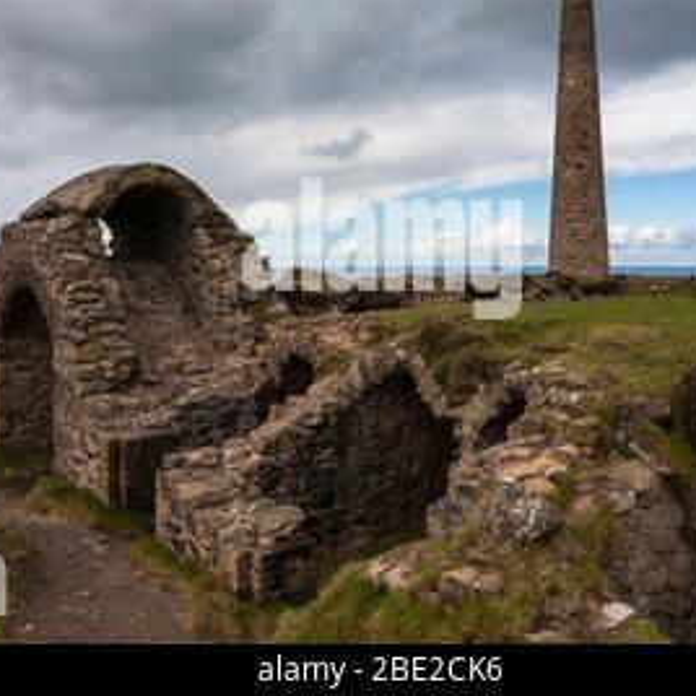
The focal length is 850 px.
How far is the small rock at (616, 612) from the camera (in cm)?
753.9
